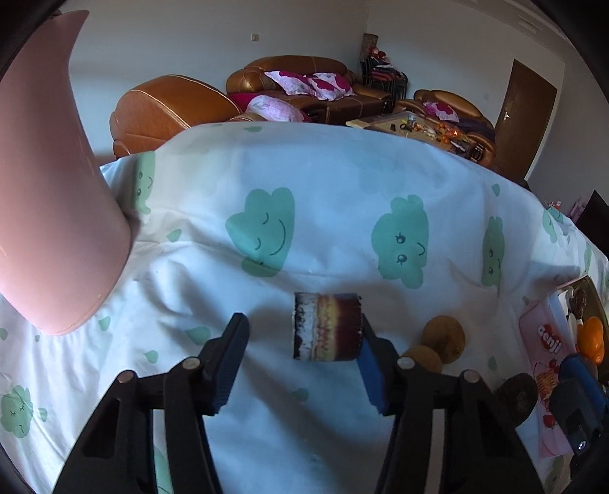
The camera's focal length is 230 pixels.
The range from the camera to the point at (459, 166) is 0.144 meters.
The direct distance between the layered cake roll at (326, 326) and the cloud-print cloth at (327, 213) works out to 0.080 meters.
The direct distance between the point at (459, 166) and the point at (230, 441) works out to 0.236 meters.
